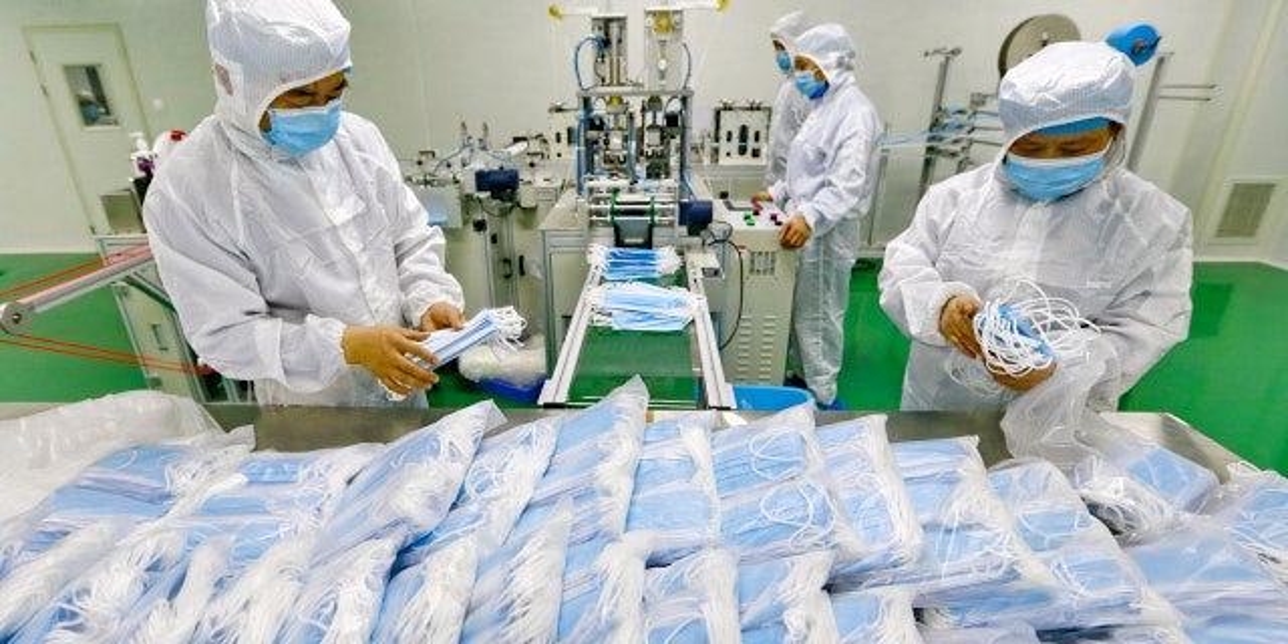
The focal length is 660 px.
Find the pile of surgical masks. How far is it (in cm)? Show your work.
Location: (642, 306)
Edge pixels: (588, 300), (703, 308)
Apparent span = sqrt((703 - 588)^2 + (308 - 300)^2) = 115 px
Physical span ≈ 25.8 cm
Distance = focal length * physical span / apparent span = 660 * 25.8 / 115 = 148.1 cm
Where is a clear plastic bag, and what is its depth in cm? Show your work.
Location: (409, 481)
Edge pixels: (318, 556), (498, 409)
Apparent span = sqrt((498 - 318)^2 + (556 - 409)^2) = 232 px
Physical span ≈ 28.5 cm
Distance = focal length * physical span / apparent span = 660 * 28.5 / 232 = 81.1 cm
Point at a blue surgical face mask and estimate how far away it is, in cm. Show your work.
Location: (1053, 174)
Edge pixels: (1011, 178), (1103, 168)
Apparent span = sqrt((1103 - 1011)^2 + (178 - 168)^2) = 93 px
Physical span ≈ 15.9 cm
Distance = focal length * physical span / apparent span = 660 * 15.9 / 93 = 112.8 cm
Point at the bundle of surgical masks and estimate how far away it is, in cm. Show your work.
Location: (1065, 558)
Edge pixels: (989, 479), (1138, 624)
Apparent span = sqrt((1138 - 989)^2 + (624 - 479)^2) = 208 px
Physical span ≈ 22.8 cm
Distance = focal length * physical span / apparent span = 660 * 22.8 / 208 = 72.3 cm
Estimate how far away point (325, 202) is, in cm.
115.0
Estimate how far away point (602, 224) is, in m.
1.894
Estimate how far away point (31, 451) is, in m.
0.963
